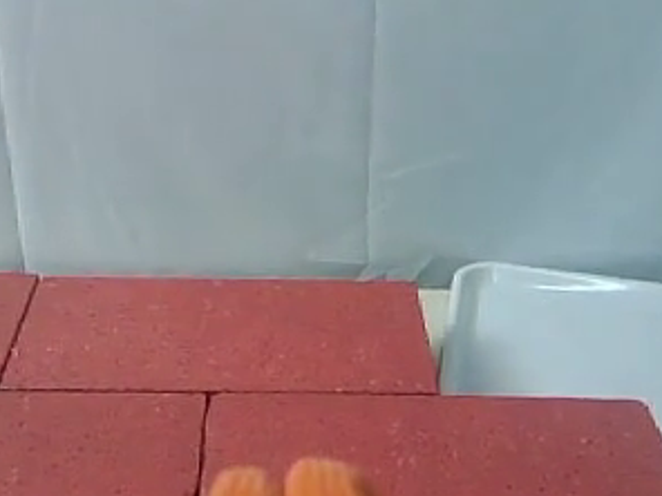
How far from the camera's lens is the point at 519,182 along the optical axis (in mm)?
777

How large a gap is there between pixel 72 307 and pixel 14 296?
0.122 feet

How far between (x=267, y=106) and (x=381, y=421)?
0.26 meters

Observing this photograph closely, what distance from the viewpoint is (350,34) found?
2.370ft

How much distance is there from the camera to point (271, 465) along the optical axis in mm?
537

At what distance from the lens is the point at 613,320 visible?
0.77 meters

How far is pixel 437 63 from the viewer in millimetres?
733

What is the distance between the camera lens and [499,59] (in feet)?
2.40

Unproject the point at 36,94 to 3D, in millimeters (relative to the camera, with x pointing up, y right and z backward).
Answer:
(104, -199, -741)

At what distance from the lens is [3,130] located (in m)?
0.75

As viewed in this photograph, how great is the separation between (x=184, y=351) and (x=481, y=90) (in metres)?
0.28

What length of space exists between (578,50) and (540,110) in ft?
0.15

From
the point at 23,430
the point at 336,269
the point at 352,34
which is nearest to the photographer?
the point at 23,430

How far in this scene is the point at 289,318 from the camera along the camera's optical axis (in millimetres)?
654

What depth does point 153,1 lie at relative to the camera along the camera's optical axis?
2.330 feet

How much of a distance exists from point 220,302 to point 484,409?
177 mm

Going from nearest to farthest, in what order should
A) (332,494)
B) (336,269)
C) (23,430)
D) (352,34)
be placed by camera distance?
(332,494), (23,430), (352,34), (336,269)

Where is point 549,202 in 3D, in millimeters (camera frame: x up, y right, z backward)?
(32, 154, -785)

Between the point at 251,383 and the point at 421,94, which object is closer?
the point at 251,383

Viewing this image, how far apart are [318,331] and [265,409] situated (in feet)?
0.27

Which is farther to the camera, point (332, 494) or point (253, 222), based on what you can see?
point (253, 222)

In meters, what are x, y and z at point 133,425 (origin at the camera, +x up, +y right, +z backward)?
(-0.091, -0.101, -0.559)
